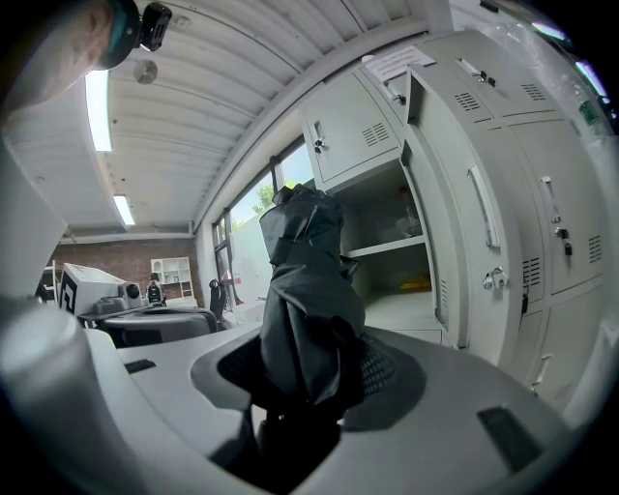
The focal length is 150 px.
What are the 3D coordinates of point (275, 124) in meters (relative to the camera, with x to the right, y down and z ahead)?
(-0.369, -1.324, 1.255)

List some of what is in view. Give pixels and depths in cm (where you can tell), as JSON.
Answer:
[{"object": "black folded umbrella", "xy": [305, 301], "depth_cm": 7.9}, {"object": "compartment door", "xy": [454, 185]}]

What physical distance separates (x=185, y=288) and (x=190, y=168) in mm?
2927

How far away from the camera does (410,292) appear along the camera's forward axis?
0.508 m

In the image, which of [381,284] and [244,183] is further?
[244,183]

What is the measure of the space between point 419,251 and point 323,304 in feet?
2.398

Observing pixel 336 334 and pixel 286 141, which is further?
pixel 286 141

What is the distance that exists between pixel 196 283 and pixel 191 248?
950 mm

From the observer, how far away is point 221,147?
1580 mm

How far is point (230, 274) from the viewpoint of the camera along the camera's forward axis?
264.6 cm

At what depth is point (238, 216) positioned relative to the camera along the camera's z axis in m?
2.422

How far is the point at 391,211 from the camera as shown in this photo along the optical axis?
0.639 m

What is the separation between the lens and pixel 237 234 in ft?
7.999

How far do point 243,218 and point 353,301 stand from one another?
8.413 feet

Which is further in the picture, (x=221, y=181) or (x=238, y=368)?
(x=221, y=181)

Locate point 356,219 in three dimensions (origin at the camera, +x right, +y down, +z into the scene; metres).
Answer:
(0.213, -0.131, 0.645)

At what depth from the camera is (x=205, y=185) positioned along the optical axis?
7.226 ft

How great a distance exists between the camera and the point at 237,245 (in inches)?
96.15
